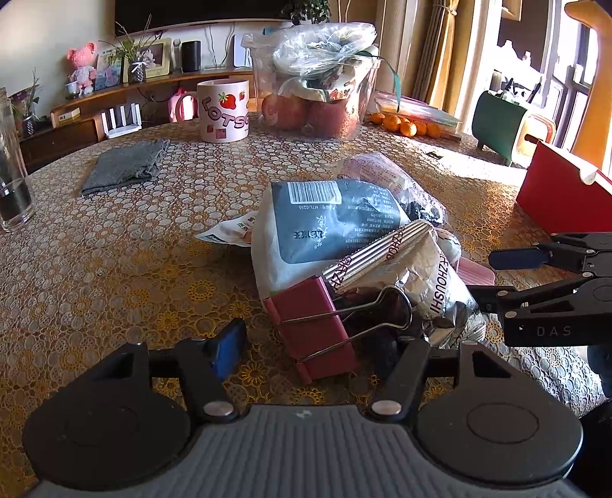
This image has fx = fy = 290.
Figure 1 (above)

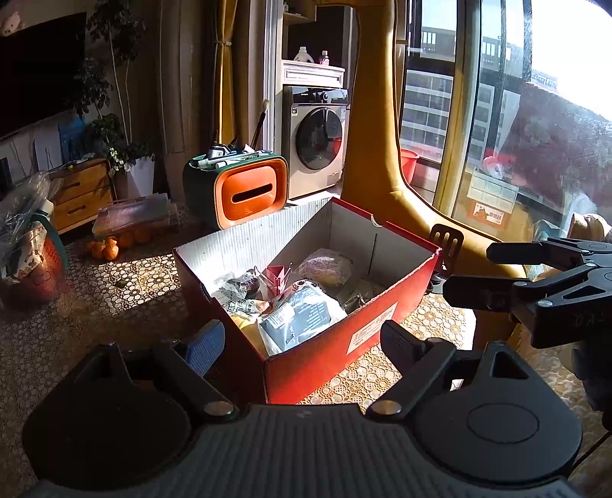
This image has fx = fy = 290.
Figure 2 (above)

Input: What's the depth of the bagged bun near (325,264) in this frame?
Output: 41.9 cm.
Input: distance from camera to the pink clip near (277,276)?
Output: 40.5 cm.
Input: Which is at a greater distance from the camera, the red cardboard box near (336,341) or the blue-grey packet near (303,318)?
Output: The blue-grey packet.
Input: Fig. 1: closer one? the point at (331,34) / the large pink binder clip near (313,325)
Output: The large pink binder clip near (313,325).
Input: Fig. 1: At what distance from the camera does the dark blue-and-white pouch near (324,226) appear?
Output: 16.4 cm.
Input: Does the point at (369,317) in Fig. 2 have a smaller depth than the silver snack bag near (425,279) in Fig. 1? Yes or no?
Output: No.
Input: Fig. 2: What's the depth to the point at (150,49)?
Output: 127.7 cm.
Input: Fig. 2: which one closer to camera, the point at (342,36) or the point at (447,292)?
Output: The point at (447,292).
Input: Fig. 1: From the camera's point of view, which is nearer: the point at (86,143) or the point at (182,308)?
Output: The point at (182,308).
